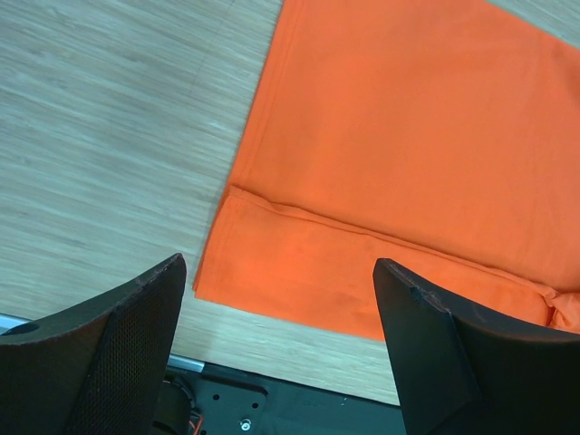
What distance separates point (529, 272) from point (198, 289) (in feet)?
1.163

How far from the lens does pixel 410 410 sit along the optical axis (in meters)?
0.110

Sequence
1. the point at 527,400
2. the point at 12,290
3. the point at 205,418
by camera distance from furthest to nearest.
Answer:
the point at 205,418, the point at 12,290, the point at 527,400

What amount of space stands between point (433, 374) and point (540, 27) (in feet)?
1.300

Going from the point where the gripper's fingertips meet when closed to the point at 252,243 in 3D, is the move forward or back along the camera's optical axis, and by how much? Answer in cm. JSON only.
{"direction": "forward", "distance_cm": 18.0}

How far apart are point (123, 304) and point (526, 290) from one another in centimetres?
43.2

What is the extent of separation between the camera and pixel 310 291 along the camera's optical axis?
0.350 m

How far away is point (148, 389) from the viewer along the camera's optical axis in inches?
4.23

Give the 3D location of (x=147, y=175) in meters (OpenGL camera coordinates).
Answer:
(-0.124, 0.038, -0.307)

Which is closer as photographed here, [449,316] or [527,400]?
[527,400]

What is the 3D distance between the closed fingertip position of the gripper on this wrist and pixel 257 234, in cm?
18.1

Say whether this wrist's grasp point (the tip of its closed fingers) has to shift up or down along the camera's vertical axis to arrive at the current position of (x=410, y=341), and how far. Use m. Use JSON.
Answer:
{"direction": "down", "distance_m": 0.019}

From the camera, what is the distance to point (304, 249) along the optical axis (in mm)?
341

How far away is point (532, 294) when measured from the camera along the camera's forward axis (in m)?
0.395

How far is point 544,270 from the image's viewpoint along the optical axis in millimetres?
392

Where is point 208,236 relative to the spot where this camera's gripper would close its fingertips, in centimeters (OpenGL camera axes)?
(-7.1, 0.3, -17.5)

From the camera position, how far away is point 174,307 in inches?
5.25

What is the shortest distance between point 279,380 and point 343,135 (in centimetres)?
25.2

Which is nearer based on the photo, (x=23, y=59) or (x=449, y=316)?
(x=449, y=316)

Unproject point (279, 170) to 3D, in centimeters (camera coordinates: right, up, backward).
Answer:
(-1.0, 4.4, -32.5)

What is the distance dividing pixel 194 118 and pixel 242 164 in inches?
2.22

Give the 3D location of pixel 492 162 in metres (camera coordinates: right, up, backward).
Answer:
(0.205, 0.058, -0.359)

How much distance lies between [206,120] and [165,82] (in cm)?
4.5

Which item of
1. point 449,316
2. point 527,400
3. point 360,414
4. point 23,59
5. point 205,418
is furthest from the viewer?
point 360,414

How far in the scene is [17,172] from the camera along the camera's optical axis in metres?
0.289

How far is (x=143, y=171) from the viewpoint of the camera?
0.306 metres

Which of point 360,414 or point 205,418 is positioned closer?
point 205,418
